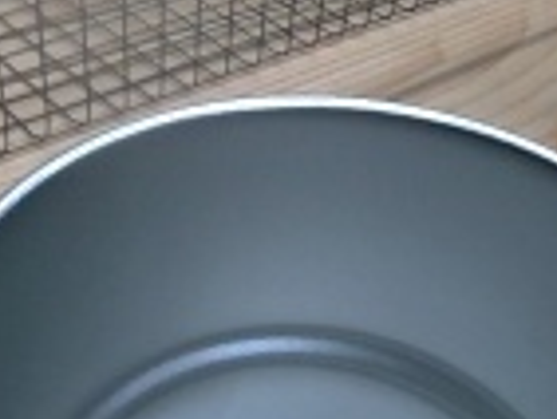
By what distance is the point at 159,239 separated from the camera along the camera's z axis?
9.6cm

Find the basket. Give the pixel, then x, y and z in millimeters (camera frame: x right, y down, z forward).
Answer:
[13, 13], at (-95, -70, 311)

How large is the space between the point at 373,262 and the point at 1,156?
0.555 feet

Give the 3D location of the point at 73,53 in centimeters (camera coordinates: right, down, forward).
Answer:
(-7.0, -5.2, 29.2)

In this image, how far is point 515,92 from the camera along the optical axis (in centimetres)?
30.3

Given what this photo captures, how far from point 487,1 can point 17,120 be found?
200 mm

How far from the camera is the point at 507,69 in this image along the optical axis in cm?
31.5

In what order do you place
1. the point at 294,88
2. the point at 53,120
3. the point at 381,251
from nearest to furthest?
1. the point at 381,251
2. the point at 53,120
3. the point at 294,88

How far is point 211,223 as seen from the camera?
9.9cm

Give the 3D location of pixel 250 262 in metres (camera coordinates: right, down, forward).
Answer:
(-0.003, 0.007, 0.103)

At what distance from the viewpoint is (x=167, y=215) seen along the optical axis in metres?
0.096

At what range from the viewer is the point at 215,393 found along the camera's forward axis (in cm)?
11.0

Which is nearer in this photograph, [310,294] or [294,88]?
[310,294]

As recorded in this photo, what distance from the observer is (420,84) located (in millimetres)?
301

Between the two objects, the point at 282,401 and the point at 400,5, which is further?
the point at 400,5

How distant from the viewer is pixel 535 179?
93 millimetres
